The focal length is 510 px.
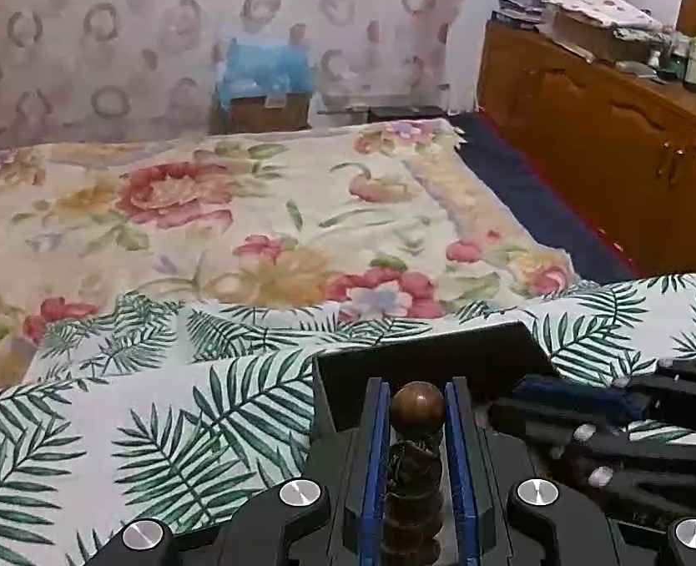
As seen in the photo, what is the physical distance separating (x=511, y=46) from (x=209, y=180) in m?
1.474

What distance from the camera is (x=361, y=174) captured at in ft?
3.933

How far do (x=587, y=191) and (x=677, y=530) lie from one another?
1.824 meters

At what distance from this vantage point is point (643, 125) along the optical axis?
135.0 centimetres

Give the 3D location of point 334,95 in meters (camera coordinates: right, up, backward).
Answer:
(-0.071, 0.773, -2.037)

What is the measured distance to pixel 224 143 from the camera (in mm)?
1283

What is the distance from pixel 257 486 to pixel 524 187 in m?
1.079

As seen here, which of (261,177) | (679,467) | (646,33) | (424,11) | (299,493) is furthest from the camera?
(424,11)

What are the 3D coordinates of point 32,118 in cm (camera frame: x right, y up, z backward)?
(-128.1, 62.6, -169.8)

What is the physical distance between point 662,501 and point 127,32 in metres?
2.056

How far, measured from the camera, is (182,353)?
0.616 m

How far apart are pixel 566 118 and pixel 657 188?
48.8cm

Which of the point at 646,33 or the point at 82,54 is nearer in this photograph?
the point at 646,33

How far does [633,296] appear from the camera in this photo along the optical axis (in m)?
0.404

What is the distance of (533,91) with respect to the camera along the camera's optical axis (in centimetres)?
184.1

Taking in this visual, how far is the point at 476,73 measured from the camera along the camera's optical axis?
85.35 inches

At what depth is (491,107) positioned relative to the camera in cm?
214.4

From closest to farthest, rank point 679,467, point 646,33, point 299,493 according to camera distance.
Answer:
point 299,493, point 679,467, point 646,33

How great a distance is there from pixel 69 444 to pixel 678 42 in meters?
2.024

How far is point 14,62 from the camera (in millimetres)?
1543

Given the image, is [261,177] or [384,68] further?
[384,68]

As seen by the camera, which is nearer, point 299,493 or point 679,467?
point 299,493

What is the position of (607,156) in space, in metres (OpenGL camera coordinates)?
(0.863, 0.427, -1.532)
